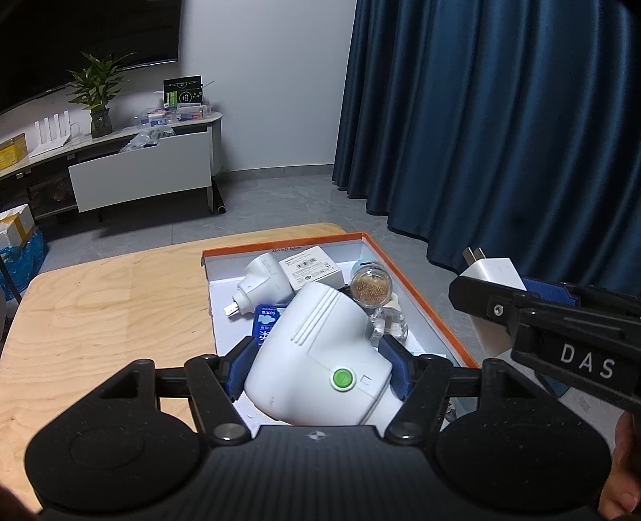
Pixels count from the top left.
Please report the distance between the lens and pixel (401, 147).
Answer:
Approximately 125.1 centimeters.
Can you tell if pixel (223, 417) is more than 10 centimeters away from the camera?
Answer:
No.
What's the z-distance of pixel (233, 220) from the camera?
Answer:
The depth is 131.0 centimeters.
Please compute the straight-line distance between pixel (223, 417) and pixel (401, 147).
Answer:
About 139.9 centimeters, straight-line.
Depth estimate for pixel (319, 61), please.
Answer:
It's 136.3 centimeters away.
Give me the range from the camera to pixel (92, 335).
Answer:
28.6 centimeters, roughly.
